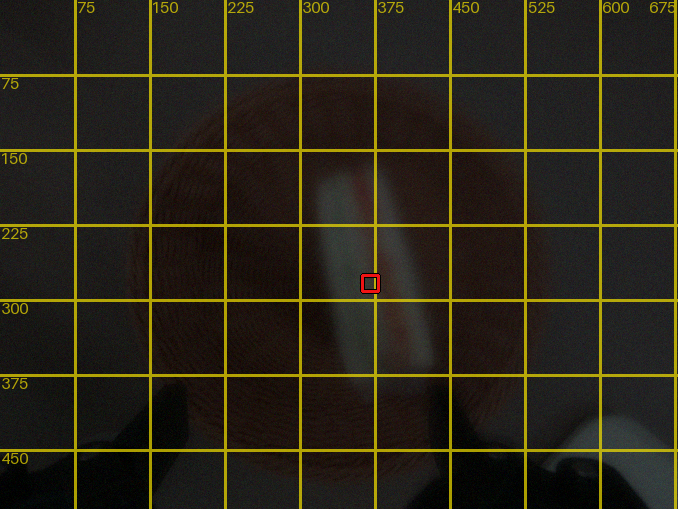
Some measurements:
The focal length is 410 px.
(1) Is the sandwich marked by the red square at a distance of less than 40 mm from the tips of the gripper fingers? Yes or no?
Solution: No.
